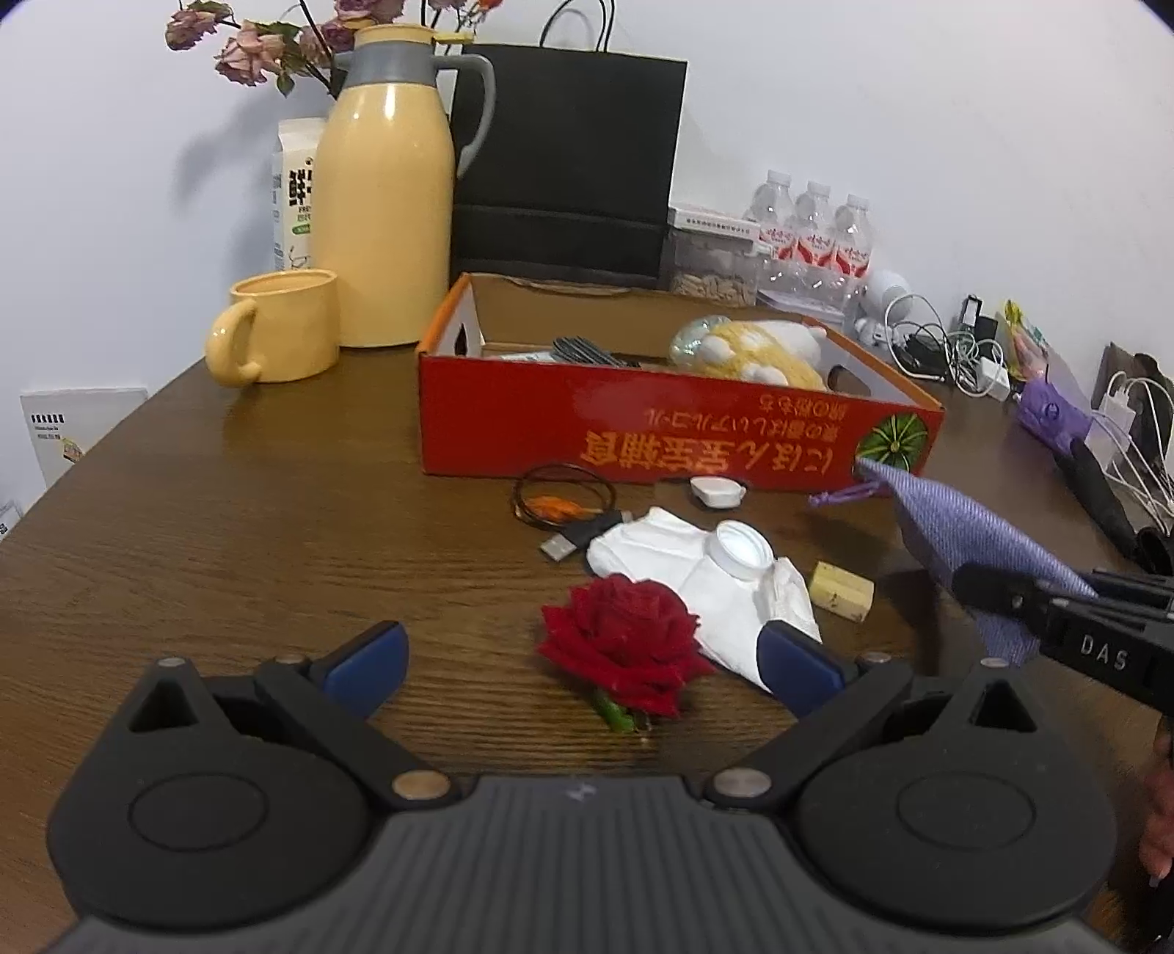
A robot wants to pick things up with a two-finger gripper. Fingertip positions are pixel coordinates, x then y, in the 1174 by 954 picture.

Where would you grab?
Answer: [[495, 655], [727, 666]]

